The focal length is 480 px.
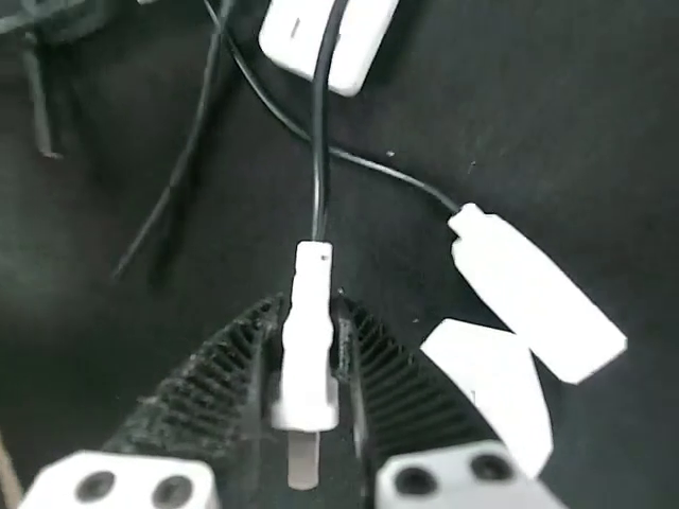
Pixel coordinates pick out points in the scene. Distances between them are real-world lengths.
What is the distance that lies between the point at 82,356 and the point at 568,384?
0.17m

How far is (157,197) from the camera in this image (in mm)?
163

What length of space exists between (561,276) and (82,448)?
0.18 meters

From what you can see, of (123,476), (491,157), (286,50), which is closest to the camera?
(123,476)

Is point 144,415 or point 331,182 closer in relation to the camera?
point 144,415

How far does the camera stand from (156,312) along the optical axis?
0.563 ft

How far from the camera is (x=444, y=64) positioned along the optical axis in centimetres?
14.8

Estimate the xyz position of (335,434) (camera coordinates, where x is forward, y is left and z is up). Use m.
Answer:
(0.177, -0.001, -0.068)

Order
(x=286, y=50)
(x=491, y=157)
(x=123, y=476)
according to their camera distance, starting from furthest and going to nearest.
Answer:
(x=491, y=157)
(x=286, y=50)
(x=123, y=476)

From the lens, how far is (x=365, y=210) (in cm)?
15.9

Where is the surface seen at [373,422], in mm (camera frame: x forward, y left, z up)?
(89, -7, -32)

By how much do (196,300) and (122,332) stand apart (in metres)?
0.03

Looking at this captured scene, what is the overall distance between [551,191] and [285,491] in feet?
0.48

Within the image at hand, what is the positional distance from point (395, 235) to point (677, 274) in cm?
9.2

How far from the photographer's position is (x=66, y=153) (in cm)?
16.1

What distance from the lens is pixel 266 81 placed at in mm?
152

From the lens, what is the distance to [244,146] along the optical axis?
15.7 centimetres

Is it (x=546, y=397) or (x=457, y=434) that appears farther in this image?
(x=546, y=397)

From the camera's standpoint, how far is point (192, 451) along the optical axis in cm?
8.3

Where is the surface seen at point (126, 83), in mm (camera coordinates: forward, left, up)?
(155, 66, 53)

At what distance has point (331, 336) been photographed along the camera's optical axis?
12.2cm

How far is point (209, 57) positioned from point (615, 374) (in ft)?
0.56
